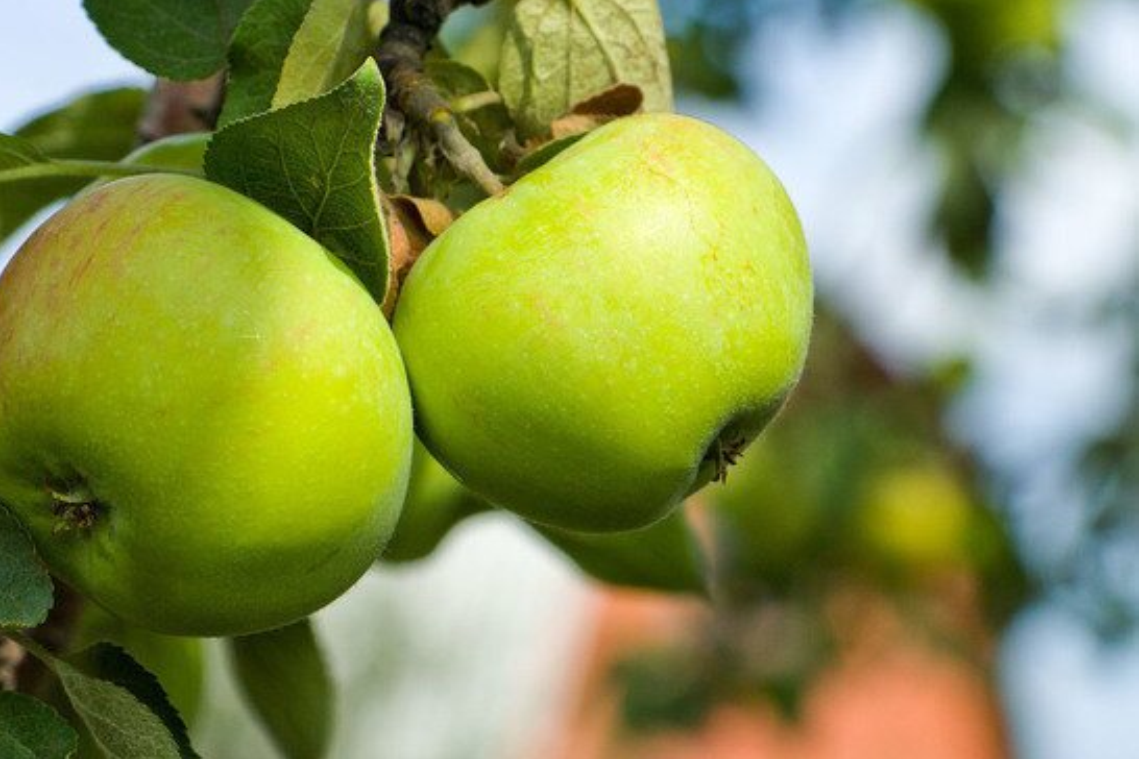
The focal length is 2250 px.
> Range to point (560, 57) (mm)?
I'd say 444 mm.
> Tell me the distance from the camera to the green apple @ (192, 409). Answer in mm.
Approximately 347 mm.
> Looking at this photo, what's the depth of the apple pair (mm)?
Looks like 352 mm.
> Depth of point (293, 376) from the viewer (mm)?
It's 351 mm away.
> What distance separates point (195, 403) from the camera (mm)?
I'd say 347 mm.
> How far is point (126, 228) from me, looking through this camera (mm)?
It's about 363 mm away.
